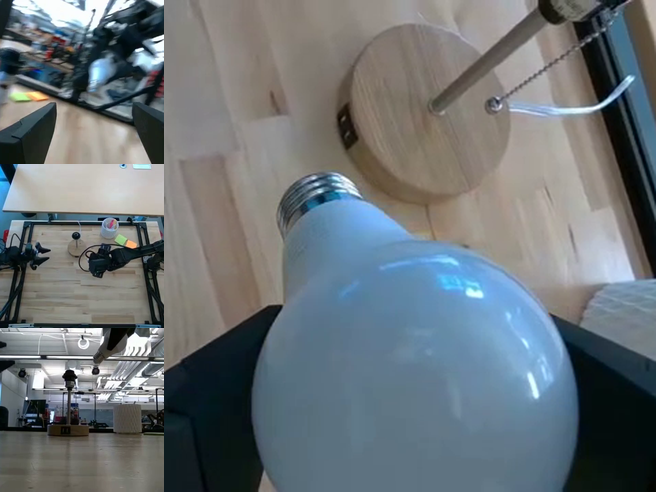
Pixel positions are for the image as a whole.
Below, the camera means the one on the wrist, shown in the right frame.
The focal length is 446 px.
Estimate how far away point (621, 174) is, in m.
0.446
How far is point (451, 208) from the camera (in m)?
0.376
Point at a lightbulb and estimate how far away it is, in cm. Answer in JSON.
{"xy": [413, 362], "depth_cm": 6.3}
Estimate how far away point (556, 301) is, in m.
0.400
